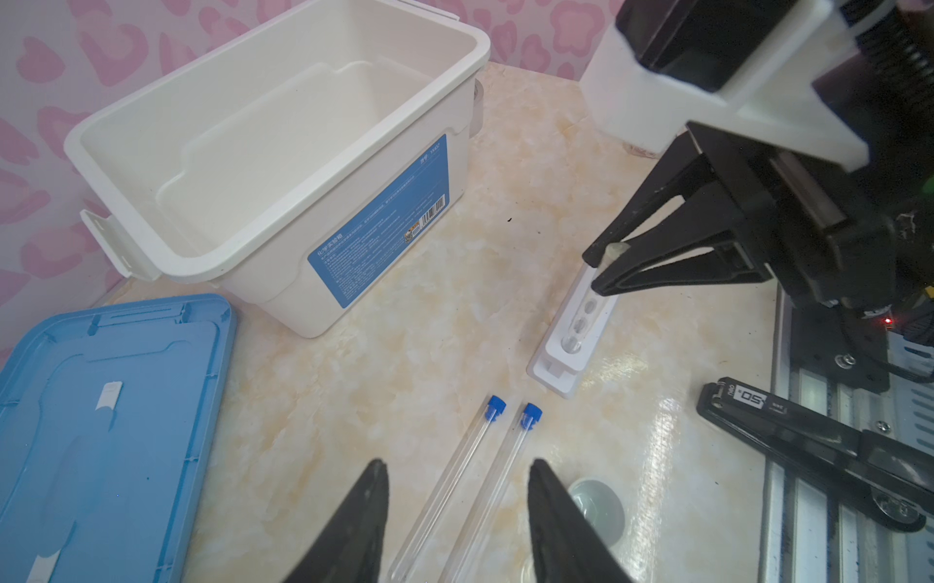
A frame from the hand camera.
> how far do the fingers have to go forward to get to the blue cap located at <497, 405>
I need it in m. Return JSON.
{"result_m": 0.166}
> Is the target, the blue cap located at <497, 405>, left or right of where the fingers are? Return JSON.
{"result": "right"}
